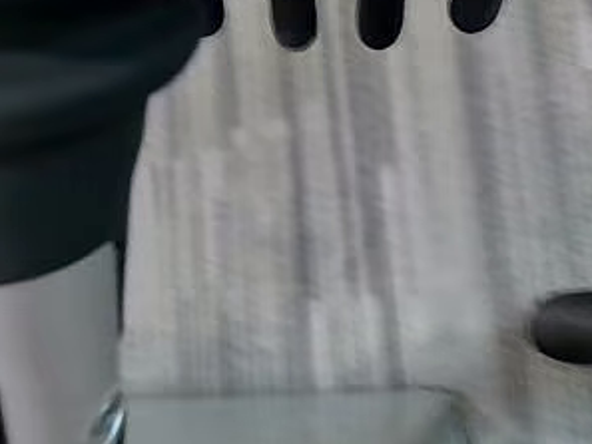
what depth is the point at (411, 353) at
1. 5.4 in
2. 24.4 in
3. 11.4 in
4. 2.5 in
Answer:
2.
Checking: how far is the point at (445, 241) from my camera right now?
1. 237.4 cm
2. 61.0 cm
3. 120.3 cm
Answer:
2.
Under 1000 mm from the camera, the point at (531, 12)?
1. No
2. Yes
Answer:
2.
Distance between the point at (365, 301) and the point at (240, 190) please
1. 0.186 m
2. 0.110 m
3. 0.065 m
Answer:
1.
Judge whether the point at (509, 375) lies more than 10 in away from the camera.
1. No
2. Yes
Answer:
2.
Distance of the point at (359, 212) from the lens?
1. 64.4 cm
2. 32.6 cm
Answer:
1.
